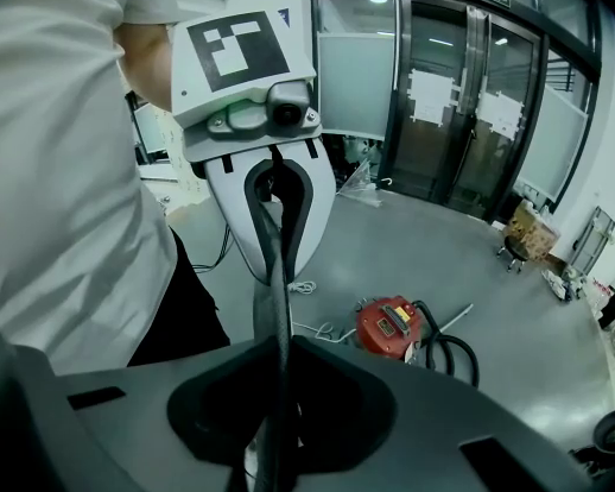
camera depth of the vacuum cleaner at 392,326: 59 centimetres
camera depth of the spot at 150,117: 294 centimetres
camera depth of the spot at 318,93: 188 centimetres
